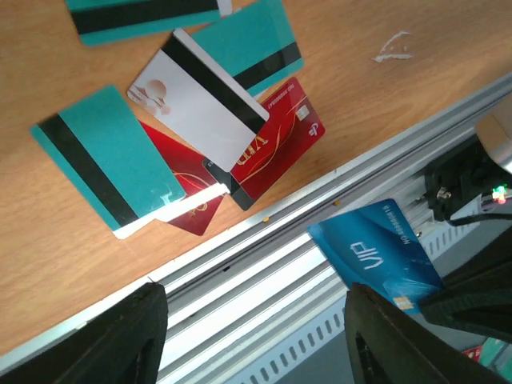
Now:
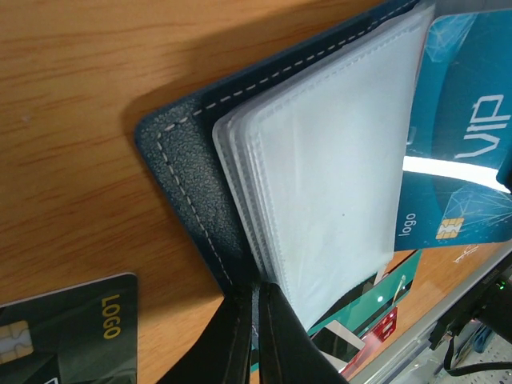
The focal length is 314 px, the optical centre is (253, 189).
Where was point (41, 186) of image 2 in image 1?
out of view
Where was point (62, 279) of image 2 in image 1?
out of view
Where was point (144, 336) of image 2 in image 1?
out of view
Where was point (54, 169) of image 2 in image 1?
out of view
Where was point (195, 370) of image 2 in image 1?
on the gripper
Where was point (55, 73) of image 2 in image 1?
out of view
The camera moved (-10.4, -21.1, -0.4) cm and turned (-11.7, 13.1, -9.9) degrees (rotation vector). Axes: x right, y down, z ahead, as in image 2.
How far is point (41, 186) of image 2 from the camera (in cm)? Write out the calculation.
In image 1: out of view, so can't triangulate
Depth by eye ≈ 5.3 cm
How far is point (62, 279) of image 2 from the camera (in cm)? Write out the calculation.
In image 1: out of view, so can't triangulate
Depth by eye ≈ 6.5 cm
